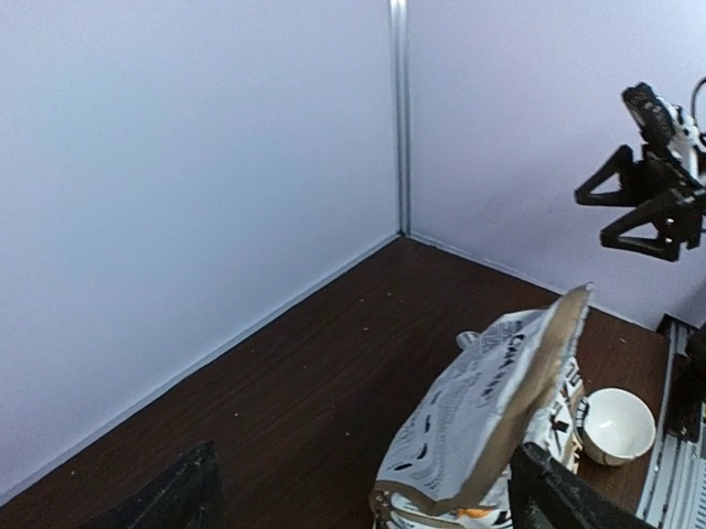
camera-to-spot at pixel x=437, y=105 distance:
783 millimetres.
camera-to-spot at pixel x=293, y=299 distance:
778 millimetres.
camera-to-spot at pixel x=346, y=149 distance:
766 millimetres.
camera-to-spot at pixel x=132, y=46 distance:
379 millimetres.
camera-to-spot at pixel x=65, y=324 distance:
427 millimetres.
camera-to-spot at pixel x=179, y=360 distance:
607 millimetres.
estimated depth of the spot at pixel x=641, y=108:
214 millimetres.
